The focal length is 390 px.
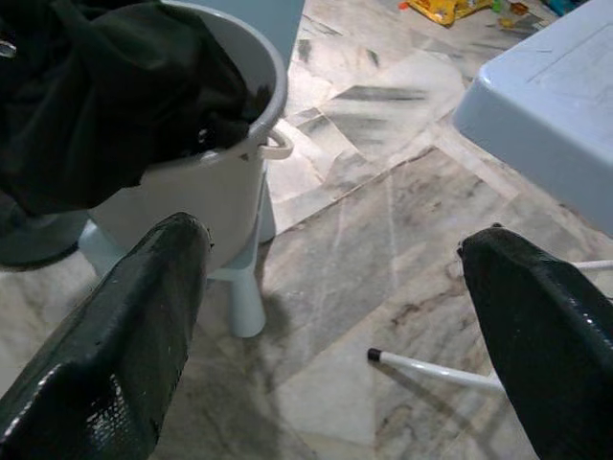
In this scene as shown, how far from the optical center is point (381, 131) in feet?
4.265

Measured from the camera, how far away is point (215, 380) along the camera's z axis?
0.828m

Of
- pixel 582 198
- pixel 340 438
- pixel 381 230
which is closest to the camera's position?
pixel 582 198

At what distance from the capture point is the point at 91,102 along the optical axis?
10.85 inches

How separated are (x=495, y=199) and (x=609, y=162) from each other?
3.396ft

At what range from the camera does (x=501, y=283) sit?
82 mm

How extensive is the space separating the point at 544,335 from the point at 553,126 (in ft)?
0.754

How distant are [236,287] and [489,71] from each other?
58.8 centimetres

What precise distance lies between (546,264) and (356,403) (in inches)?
33.29

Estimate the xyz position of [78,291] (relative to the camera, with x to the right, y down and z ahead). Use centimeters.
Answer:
(-53.0, 14.6, 89.2)

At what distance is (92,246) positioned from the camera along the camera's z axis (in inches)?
25.81

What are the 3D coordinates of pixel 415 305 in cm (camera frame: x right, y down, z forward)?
(27.2, 19.2, 96.9)

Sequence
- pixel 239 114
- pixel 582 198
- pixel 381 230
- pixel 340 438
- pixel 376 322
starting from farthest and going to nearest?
pixel 381 230 → pixel 376 322 → pixel 340 438 → pixel 239 114 → pixel 582 198

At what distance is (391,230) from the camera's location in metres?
1.085

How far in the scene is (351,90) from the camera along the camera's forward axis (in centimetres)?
140.2

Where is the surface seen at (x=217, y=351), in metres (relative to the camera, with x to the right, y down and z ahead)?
(-0.198, 0.272, 0.861)

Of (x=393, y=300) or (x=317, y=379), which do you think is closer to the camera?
(x=317, y=379)

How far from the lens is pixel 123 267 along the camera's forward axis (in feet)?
0.228

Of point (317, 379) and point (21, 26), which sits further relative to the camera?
point (317, 379)

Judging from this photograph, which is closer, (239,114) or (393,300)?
(239,114)

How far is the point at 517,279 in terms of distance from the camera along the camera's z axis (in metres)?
0.076

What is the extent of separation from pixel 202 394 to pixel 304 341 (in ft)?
0.799

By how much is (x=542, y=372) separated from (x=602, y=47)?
1.191ft
